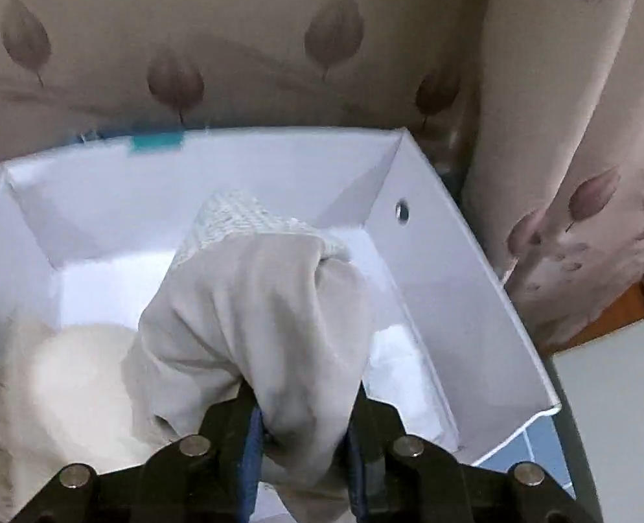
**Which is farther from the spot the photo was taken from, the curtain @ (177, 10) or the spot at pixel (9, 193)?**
The curtain @ (177, 10).

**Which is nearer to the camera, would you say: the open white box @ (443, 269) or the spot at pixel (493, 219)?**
The open white box @ (443, 269).

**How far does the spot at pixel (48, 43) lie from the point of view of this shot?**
27.2 cm.

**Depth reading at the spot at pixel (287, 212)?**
33.1 cm.

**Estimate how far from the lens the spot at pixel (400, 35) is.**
34.8 cm.

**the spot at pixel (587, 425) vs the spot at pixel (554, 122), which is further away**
The spot at pixel (587, 425).

